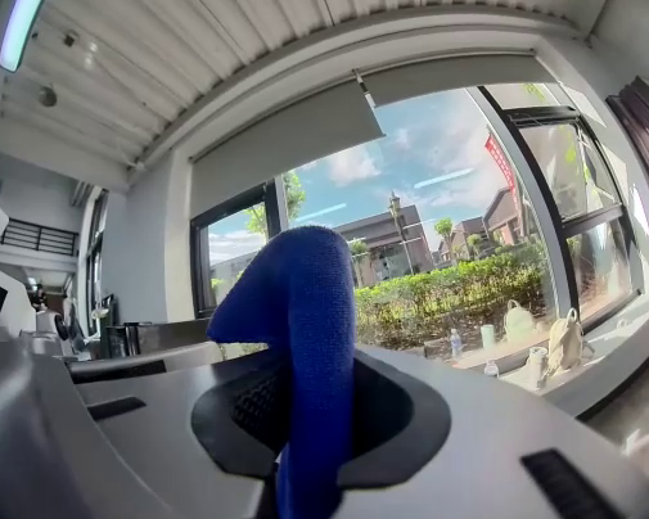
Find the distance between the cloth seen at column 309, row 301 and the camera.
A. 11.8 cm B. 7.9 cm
B
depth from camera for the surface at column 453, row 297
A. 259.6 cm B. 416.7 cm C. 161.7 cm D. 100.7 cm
D
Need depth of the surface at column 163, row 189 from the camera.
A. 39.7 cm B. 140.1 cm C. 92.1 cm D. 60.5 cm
B
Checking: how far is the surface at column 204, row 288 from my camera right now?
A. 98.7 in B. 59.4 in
B
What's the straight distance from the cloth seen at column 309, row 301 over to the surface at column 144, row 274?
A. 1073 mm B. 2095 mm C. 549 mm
B
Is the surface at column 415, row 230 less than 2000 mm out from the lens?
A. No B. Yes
B
